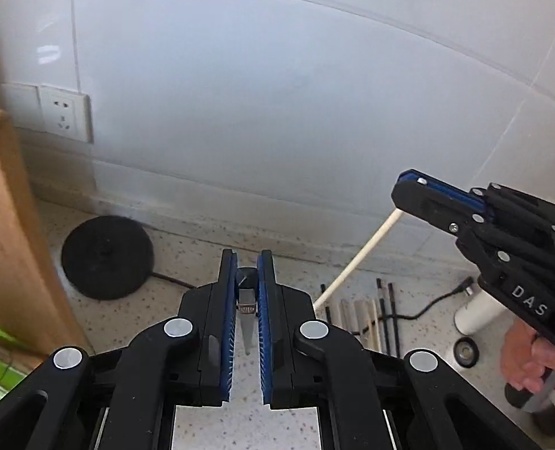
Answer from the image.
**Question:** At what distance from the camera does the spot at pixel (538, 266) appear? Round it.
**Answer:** 13 cm

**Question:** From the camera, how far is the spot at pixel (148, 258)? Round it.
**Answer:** 56 cm

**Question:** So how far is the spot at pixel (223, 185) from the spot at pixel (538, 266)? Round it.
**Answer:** 46 cm

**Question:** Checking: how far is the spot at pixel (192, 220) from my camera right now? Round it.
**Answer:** 59 cm

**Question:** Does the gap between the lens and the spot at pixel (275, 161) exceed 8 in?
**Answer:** Yes

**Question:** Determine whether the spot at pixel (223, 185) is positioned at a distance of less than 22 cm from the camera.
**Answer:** No

